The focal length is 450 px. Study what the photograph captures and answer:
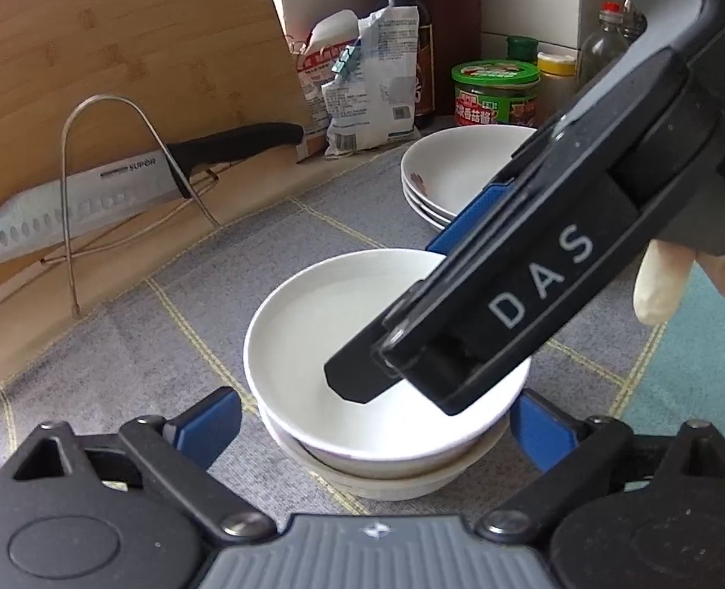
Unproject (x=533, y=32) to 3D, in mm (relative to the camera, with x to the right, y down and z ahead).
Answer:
(220, -341, 478)

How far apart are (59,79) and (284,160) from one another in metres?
0.26

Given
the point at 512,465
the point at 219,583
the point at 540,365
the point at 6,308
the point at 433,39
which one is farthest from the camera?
the point at 433,39

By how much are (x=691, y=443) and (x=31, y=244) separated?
38.3cm

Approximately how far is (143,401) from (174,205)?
0.20 m

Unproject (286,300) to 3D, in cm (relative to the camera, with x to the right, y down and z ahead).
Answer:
(-3.2, 0.3, 18.6)

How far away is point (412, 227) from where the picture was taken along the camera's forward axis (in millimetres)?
350

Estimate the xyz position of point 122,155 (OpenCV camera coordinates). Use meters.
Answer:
(-0.188, -0.108, 0.300)

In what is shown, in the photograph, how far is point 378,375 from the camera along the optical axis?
0.419 feet

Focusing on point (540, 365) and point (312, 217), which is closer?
point (540, 365)

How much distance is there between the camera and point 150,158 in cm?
31.0

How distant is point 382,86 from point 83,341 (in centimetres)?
37.2

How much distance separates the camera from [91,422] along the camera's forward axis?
0.747ft

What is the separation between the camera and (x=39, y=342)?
285 millimetres

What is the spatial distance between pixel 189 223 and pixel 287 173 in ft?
0.39

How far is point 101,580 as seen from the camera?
0.04 metres

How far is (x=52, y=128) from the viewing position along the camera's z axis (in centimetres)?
26.3

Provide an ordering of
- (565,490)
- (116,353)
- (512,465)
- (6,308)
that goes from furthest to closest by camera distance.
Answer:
(6,308)
(116,353)
(512,465)
(565,490)

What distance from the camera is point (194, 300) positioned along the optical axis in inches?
12.06

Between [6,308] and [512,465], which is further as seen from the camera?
[6,308]

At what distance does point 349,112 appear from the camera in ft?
1.43

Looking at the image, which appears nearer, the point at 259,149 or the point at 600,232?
the point at 600,232

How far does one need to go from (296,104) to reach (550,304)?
0.39 metres
